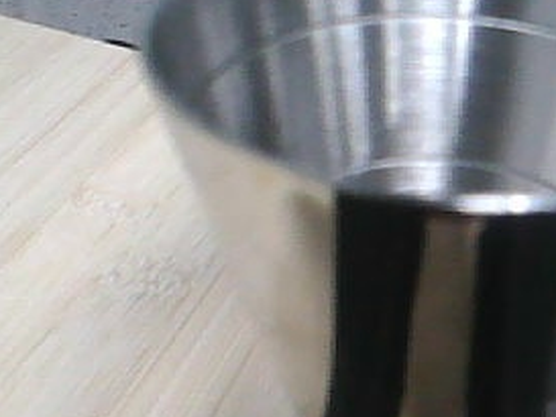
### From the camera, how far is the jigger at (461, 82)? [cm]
12.0 centimeters

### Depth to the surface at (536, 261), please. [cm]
6.7 centimeters

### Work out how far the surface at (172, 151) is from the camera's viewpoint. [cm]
27.1 centimeters

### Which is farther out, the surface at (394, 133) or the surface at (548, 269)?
the surface at (394, 133)

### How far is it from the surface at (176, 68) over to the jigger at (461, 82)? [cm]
3.7 centimeters

